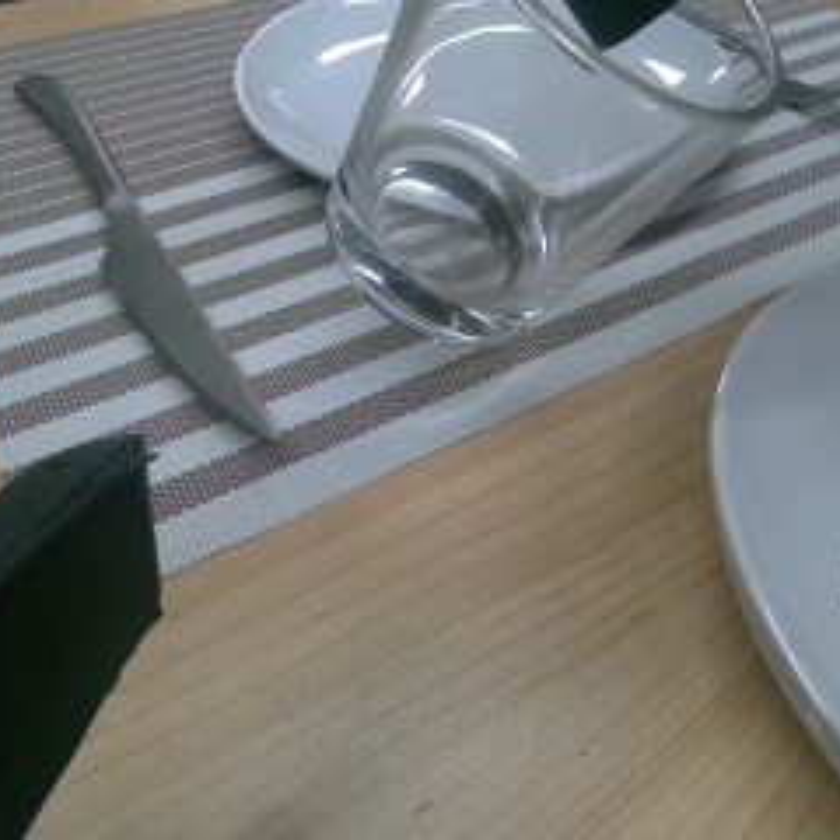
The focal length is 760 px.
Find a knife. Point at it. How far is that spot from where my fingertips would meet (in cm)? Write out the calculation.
Where the fingertips would meet: at (486, 469), depth ≈ 11.4 cm
Knife: at (138, 271), depth ≈ 23.3 cm
Forward = object depth - fingertip depth = 23.3 - 11.4 = 11.9 cm
Right of the fingertips ≈ -9.7 cm
Down from the fingertips ≈ -5.3 cm
Total distance = √(forward² + right² + down²) = √(11.9² + (-9.7)² + (-5.3)²) = 16.2 cm
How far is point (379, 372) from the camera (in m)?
0.22
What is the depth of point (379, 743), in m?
0.15
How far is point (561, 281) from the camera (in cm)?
18.8
